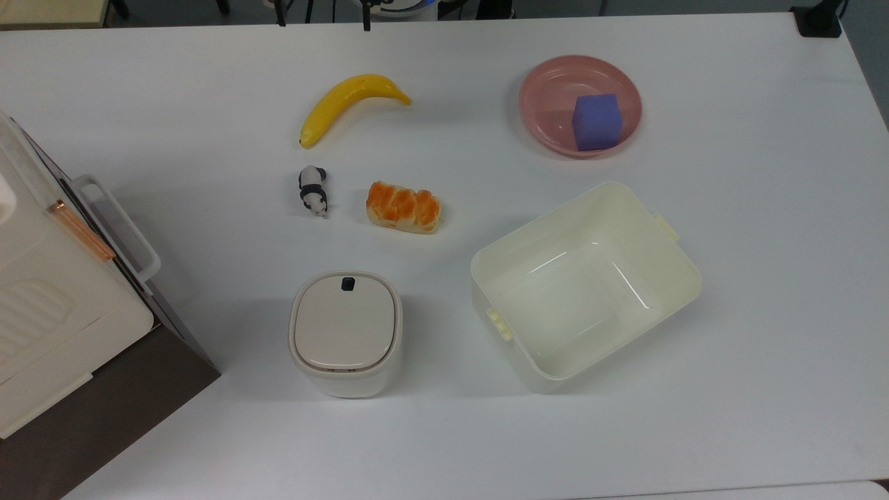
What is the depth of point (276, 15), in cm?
66.4
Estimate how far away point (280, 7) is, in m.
0.666
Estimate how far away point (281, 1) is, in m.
0.665
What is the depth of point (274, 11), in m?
0.658
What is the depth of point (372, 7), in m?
0.658
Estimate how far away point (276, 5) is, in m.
0.649
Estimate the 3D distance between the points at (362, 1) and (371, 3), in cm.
1.0
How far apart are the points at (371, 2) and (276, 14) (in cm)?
10.5
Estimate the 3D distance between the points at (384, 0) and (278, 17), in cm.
11.9
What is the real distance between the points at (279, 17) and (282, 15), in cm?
1.0
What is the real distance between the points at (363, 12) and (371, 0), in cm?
2.0
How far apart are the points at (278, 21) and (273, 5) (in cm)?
2.5
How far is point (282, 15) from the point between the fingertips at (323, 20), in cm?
4.4
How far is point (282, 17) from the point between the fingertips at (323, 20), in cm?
4.4
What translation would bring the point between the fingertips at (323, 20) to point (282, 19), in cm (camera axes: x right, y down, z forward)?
-4.2, 0.3, -1.1
